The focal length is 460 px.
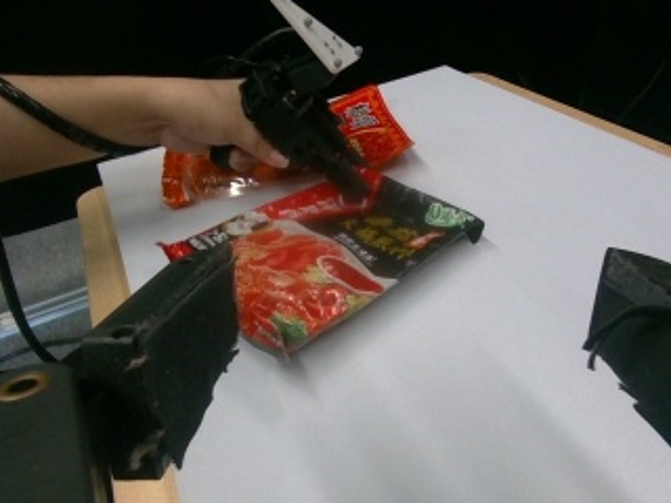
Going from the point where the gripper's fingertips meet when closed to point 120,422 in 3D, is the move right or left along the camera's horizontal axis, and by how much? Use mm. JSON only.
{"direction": "left", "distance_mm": 48}

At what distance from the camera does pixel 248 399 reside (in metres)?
0.283

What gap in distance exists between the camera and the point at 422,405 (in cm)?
26.3

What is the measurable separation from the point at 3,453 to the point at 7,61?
1.256m

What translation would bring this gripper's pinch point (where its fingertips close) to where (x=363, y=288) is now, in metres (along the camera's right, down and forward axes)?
(0.003, 0.018, 0.195)

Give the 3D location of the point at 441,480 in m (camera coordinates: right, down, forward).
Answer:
(0.054, 0.118, 0.229)

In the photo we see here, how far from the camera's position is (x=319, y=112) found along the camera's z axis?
1.311 ft

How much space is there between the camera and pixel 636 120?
1.440 m

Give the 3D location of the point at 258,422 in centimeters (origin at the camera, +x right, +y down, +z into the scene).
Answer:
(-4.4, 10.0, 26.9)

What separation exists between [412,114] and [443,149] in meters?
0.100

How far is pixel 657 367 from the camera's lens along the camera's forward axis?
7.4 cm

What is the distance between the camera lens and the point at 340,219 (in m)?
0.370

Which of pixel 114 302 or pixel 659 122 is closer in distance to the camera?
pixel 114 302

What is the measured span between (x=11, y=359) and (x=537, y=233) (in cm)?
131.2

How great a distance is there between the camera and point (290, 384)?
0.286 m

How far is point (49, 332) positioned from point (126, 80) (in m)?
1.115

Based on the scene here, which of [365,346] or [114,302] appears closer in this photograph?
[365,346]

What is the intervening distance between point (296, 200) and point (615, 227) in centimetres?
26.6

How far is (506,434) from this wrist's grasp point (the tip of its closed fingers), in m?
0.178

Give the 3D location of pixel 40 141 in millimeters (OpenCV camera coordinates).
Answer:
(-227, -85, 368)

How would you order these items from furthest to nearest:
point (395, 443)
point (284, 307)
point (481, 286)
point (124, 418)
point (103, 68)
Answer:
1. point (103, 68)
2. point (481, 286)
3. point (284, 307)
4. point (395, 443)
5. point (124, 418)

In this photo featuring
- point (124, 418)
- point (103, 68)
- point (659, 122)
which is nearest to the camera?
point (124, 418)

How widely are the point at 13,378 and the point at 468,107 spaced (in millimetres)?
578

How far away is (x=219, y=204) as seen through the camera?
0.453 meters

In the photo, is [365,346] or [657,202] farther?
[657,202]

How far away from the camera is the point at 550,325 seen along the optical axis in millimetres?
293

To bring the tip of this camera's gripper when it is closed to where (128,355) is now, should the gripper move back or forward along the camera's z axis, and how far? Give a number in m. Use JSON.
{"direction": "back", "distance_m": 0.048}
